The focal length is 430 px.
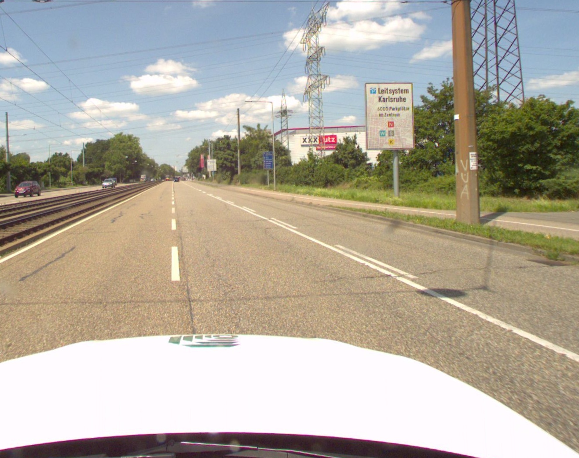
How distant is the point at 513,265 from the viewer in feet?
26.2

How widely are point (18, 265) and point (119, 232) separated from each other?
4.47 m

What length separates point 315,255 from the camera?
848 cm

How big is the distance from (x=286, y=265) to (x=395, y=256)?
2.17 m

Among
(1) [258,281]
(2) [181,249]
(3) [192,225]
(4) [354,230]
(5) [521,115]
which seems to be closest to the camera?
(1) [258,281]

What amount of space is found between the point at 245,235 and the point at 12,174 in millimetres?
61854

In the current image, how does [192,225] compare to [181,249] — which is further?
[192,225]

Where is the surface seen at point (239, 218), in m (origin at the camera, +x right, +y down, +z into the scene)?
(-1.92, -0.38, 15.41)

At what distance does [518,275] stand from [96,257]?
6.98m

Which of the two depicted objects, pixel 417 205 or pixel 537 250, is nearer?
pixel 537 250

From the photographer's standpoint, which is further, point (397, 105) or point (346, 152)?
point (346, 152)

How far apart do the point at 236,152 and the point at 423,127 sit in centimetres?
3844

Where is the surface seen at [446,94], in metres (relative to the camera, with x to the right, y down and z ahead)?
(11.45, -10.17, 34.71)

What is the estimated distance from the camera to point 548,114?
2350cm

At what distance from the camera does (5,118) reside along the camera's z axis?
52.5 meters

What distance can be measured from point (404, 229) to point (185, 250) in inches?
248

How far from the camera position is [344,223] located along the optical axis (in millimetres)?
13627

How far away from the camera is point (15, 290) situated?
549 cm

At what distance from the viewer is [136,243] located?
31.3ft

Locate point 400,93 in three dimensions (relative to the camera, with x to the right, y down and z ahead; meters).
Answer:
(5.13, -6.53, 21.60)

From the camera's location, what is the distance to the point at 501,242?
982 cm

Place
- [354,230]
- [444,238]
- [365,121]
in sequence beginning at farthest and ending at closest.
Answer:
[365,121], [354,230], [444,238]

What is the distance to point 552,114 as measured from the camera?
23628 millimetres
